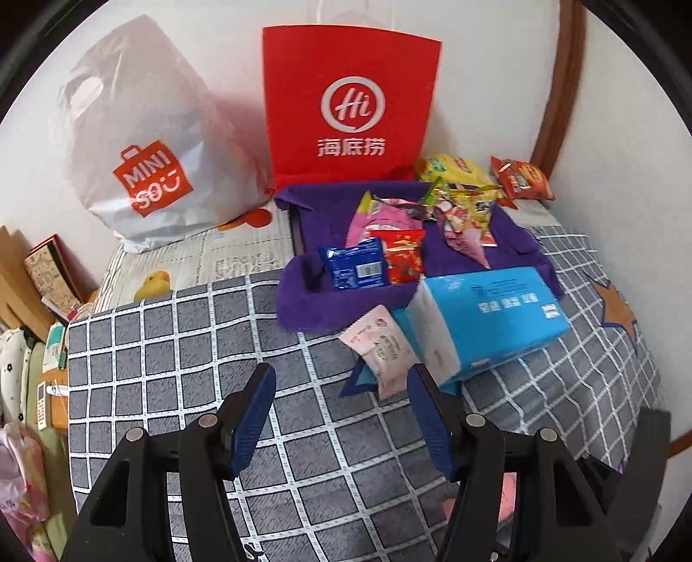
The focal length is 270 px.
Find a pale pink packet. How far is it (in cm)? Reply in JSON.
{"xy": [381, 350], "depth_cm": 21.6}
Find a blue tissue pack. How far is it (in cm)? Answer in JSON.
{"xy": [489, 320], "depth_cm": 19.4}
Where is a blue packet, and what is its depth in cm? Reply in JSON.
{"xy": [355, 268], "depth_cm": 24.7}
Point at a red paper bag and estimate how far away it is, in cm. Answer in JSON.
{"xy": [350, 104], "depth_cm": 27.6}
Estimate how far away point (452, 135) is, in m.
0.459
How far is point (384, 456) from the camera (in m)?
0.179
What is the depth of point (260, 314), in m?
0.250
